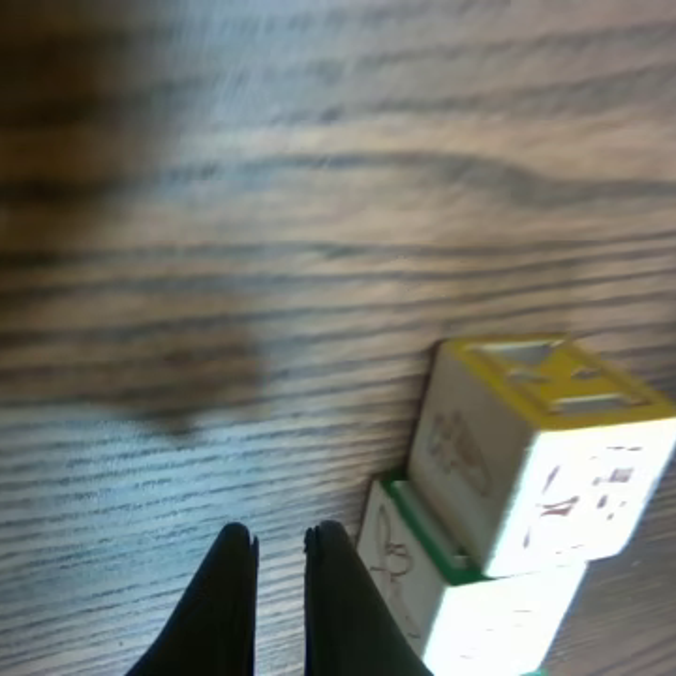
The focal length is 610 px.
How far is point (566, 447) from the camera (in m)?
0.092
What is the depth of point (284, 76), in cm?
8.3
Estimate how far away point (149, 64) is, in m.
0.078
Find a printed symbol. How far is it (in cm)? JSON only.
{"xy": [393, 566], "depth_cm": 11.8}
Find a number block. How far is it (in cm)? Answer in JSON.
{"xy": [547, 434], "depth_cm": 9.0}
